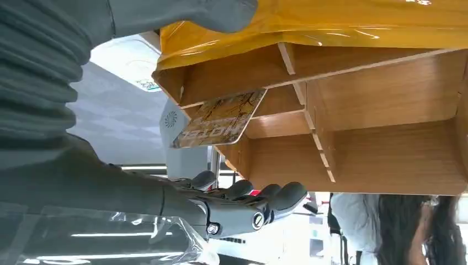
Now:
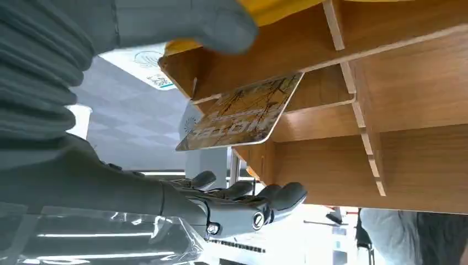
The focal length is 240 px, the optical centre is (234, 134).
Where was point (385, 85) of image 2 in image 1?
[334, 95]
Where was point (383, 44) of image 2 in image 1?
[319, 73]
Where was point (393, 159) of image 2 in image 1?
[342, 153]
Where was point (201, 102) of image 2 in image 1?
[187, 108]
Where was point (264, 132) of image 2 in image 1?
[236, 135]
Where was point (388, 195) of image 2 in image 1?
[337, 181]
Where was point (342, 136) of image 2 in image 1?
[304, 134]
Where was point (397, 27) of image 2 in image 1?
[329, 62]
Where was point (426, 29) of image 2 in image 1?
[345, 65]
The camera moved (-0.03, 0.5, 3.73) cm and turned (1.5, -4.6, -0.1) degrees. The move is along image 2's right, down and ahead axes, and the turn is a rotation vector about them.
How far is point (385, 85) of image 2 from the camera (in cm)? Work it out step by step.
In image 1: (334, 95)
Lens distortion: small
Without the rotation = (334, 95) rotated by (-1.5, 4.6, 0.1) degrees = (357, 100)
Disparity in x = 357 - 385 = -28 px
Pixels from centre = 357 - 234 = 123 px
Depth = (focal length * move right - pixels from centre * move ahead) / disparity = (240 * (-0.03) - 123 * 3.73) / (-28) = (-7.2 - 458.79) / (-28) = -465.99 / (-28) = 16.6 cm
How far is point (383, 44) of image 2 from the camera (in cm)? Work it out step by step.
In image 1: (319, 73)
Lens distortion: small
Without the rotation = (319, 73) rotated by (-1.5, 4.6, 0.1) degrees = (341, 78)
Disparity in x = 341 - 383 = -42 px
Pixels from centre = 341 - 234 = 107 px
Depth = (focal length * move right - pixels from centre * move ahead) / disparity = (240 * (-0.03) - 107 * 3.73) / (-42) = (-7.2 - 399.11) / (-42) = -406.31 / (-42) = 9.7 cm
